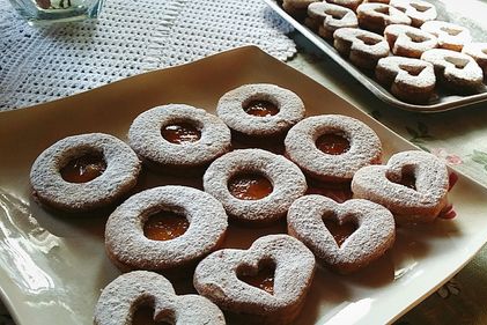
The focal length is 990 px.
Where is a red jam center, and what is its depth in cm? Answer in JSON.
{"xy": [83, 169], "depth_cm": 45.5}
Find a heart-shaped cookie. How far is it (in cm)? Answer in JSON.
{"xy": [251, 264], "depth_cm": 41.1}
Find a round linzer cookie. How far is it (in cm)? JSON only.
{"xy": [164, 229], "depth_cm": 43.4}
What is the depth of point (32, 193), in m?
0.443
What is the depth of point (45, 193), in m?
0.434
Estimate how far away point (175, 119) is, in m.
0.486
